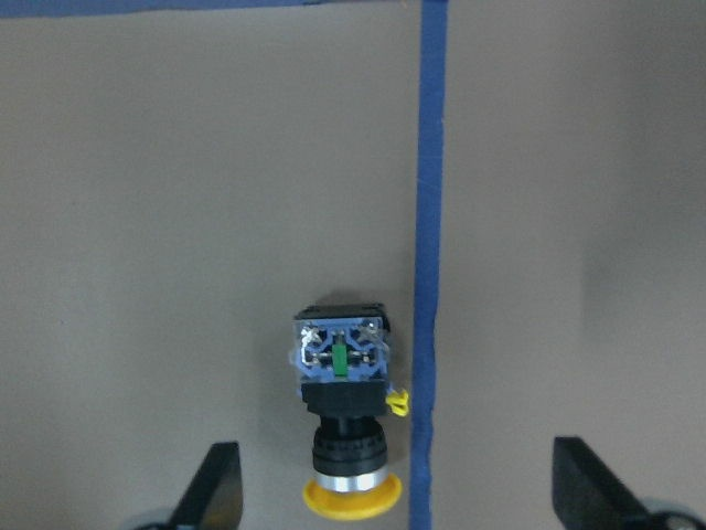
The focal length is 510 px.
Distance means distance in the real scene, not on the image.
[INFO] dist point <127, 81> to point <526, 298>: 18.4 cm
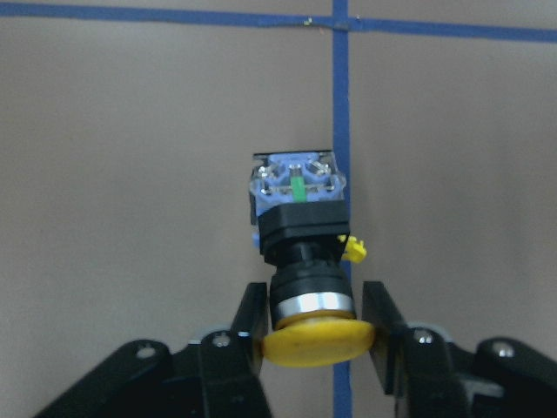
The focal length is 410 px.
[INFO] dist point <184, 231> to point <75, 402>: 13.5 cm
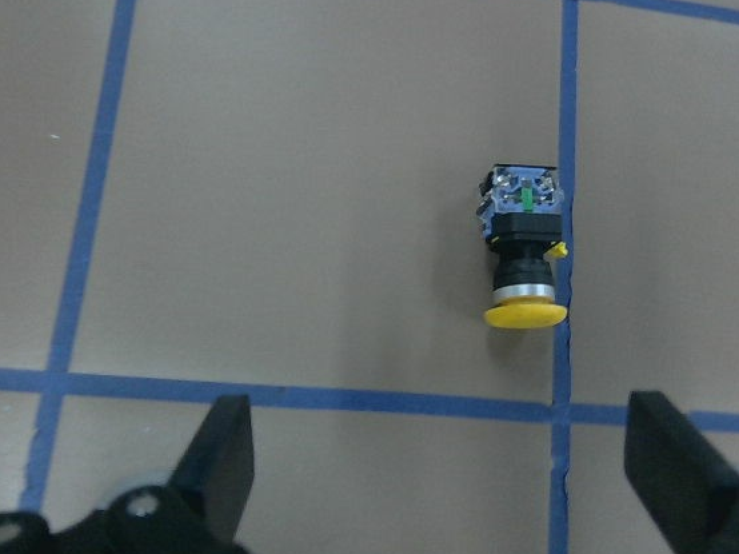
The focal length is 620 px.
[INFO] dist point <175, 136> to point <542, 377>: 21.9 cm
